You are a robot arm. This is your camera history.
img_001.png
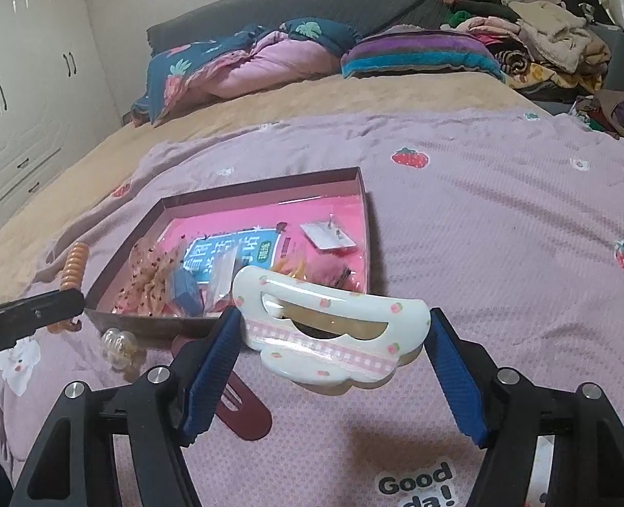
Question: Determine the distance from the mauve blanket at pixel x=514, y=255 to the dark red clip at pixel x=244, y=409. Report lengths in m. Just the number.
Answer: 0.270

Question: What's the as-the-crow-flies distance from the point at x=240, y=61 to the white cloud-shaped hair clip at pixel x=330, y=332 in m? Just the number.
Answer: 1.375

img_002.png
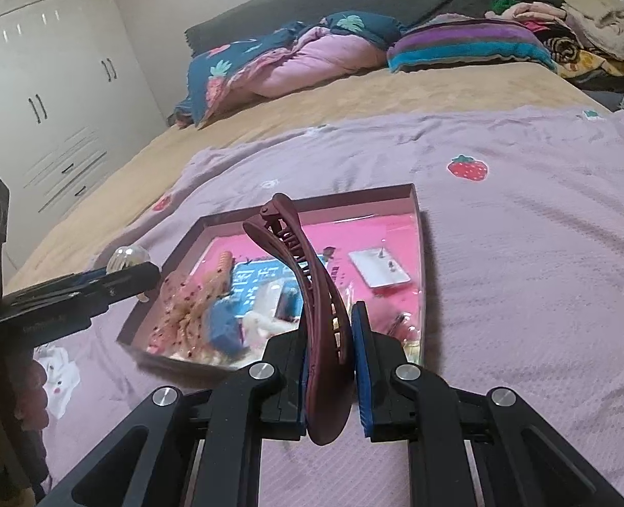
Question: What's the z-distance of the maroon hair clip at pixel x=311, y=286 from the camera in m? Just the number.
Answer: 0.110

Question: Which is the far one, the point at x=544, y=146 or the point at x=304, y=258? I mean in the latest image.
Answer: point at x=544, y=146

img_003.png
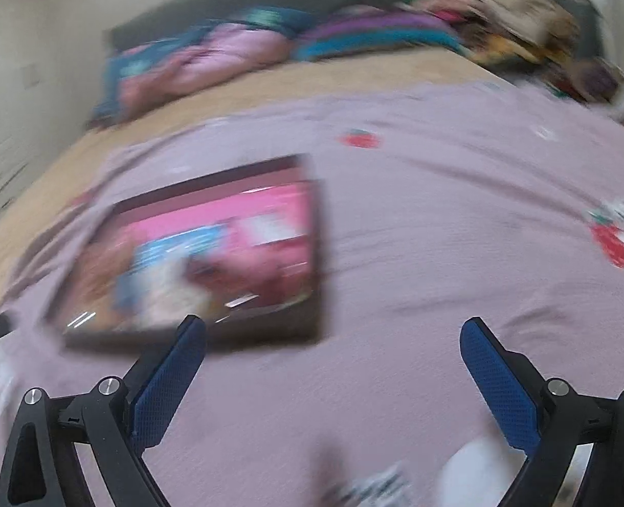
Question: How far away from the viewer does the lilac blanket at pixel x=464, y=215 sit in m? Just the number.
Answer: 0.270

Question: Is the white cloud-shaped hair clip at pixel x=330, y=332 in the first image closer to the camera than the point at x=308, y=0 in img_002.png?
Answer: yes

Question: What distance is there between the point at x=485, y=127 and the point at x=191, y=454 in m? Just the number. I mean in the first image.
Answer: 0.645

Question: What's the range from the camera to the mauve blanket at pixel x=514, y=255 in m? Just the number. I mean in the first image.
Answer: 0.255

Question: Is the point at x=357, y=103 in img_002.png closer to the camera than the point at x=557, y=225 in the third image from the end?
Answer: no

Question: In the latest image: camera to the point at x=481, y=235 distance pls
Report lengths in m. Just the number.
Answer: 0.248

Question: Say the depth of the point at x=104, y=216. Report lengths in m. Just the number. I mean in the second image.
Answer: 0.810

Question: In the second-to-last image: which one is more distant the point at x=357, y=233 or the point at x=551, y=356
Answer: point at x=357, y=233

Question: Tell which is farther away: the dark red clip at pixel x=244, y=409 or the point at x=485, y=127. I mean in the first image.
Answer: point at x=485, y=127

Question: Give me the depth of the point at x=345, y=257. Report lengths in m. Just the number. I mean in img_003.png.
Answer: 0.273

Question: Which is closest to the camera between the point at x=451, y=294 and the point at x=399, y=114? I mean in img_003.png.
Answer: point at x=451, y=294

